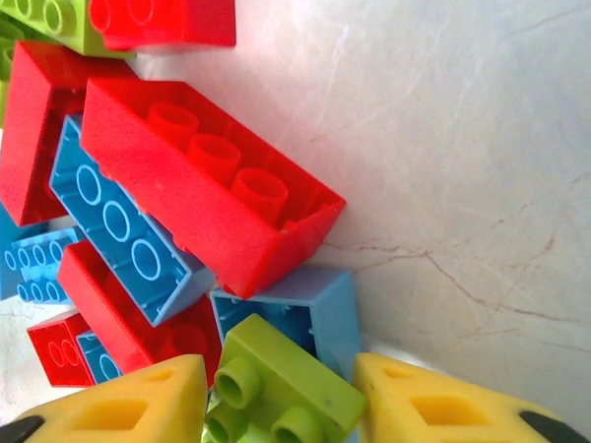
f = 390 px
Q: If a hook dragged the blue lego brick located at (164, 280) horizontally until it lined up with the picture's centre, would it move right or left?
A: Right
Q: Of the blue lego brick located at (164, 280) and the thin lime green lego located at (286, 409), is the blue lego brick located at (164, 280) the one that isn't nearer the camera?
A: Yes
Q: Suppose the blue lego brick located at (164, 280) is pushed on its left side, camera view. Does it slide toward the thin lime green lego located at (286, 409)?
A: Yes
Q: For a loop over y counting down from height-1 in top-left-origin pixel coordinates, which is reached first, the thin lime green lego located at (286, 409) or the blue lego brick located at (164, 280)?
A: The thin lime green lego
